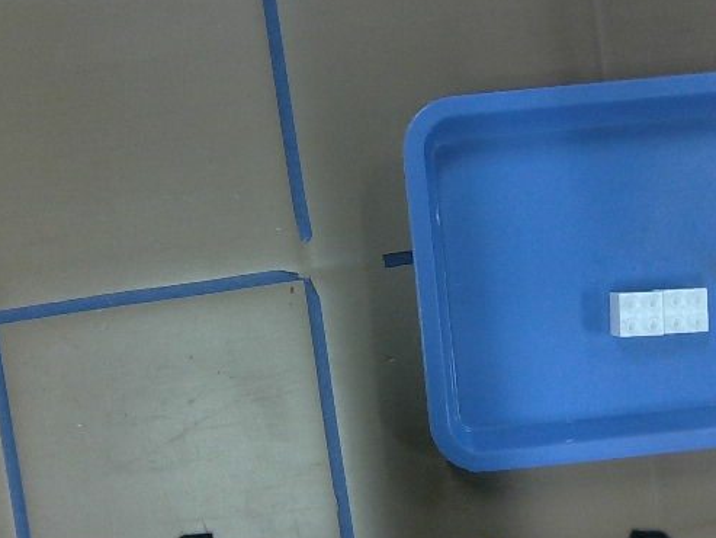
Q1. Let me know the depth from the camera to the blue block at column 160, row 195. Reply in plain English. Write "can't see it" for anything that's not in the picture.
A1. can't see it

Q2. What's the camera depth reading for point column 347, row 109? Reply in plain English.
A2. The depth is 50.7 cm.

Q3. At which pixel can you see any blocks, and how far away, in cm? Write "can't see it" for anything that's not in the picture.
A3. column 660, row 314, 48.3 cm

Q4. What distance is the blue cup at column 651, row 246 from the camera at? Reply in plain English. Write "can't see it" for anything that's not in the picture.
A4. can't see it

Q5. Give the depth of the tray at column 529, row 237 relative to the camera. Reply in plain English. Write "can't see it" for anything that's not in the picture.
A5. That's 50.4 cm.

